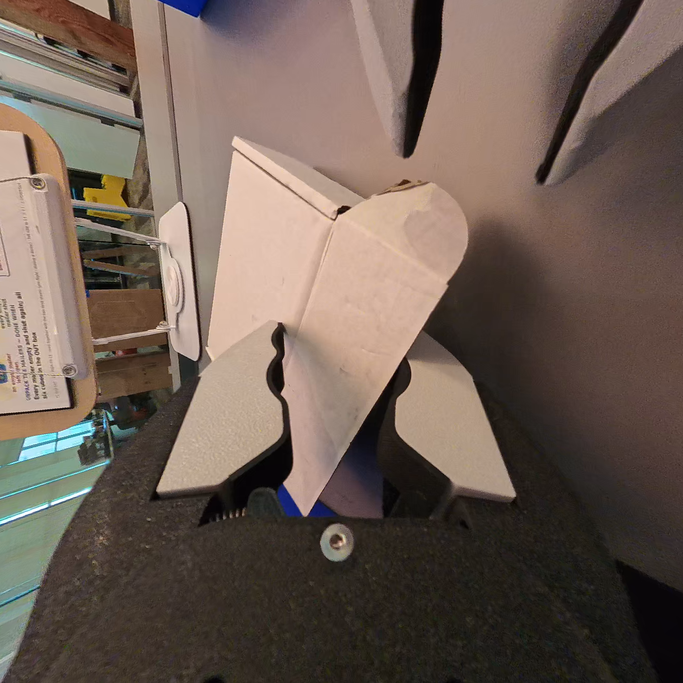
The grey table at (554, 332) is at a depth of 10.8 centimeters.
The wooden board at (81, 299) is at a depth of 32.2 centimeters.
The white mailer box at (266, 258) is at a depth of 14.9 centimeters.
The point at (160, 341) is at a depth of 280.4 centimeters.
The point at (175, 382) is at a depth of 56.5 centimeters.
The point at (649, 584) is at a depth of 9.5 centimeters.
